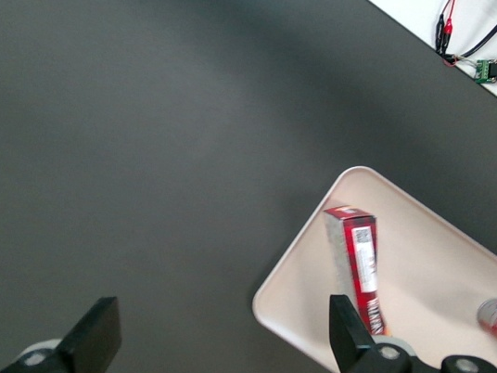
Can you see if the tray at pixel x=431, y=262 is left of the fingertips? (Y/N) N.
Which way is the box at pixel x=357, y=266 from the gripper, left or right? Right.
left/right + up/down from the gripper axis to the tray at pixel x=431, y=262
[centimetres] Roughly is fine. Right 27 cm and down 12 cm.
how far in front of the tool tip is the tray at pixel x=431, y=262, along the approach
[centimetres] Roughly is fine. 33 cm.
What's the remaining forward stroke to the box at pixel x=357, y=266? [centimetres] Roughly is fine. 22 cm.
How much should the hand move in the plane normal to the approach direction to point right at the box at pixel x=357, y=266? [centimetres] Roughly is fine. Right 13 cm and down 8 cm.
